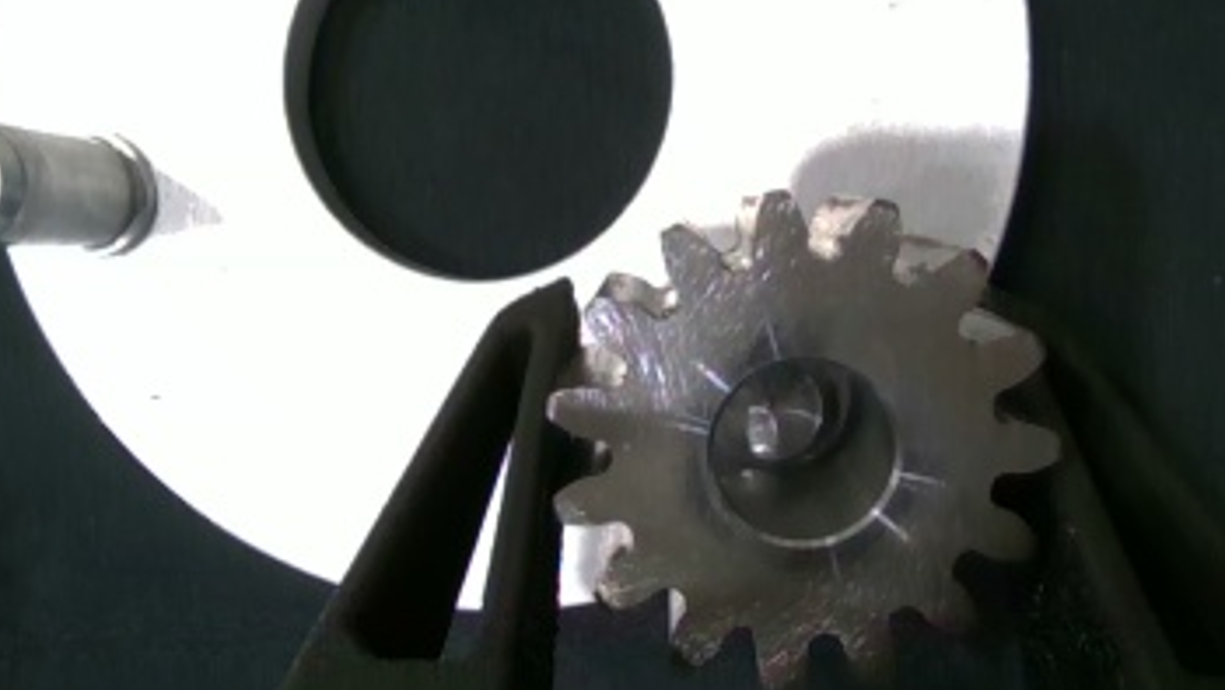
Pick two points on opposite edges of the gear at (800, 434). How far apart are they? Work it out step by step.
True span ~ 3.8 cm
Opposite edges: (754, 201), (844, 651)
Span in pixels = sqrt((844 - 754)**2 + (651 - 201)**2) = 459 px
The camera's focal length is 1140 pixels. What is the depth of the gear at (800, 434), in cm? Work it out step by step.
Distance = focal length * true span / span in pixels = 1140 * 3.8 / 459 = 9.4 cm
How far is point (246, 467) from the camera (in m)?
0.151
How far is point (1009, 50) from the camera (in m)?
0.136
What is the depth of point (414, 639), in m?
0.086
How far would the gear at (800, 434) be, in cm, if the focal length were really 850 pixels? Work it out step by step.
Distance = focal length * true span / span in pixels = 850 * 3.8 / 459 = 7.0 cm
